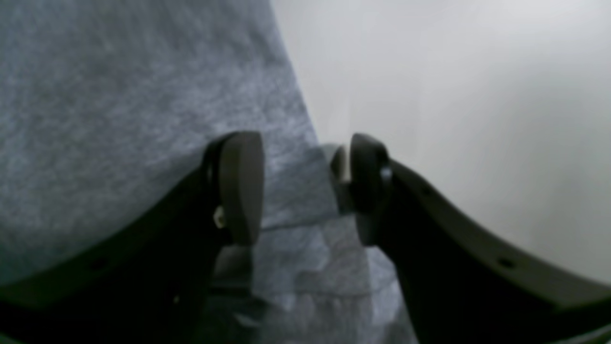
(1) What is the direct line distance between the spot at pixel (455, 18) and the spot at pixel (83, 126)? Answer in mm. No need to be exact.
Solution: 188 millimetres
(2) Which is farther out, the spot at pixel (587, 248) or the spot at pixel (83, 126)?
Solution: the spot at pixel (587, 248)
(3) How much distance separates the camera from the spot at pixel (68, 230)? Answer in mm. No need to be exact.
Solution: 130 millimetres
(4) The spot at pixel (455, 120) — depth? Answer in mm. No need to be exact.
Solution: 140 millimetres
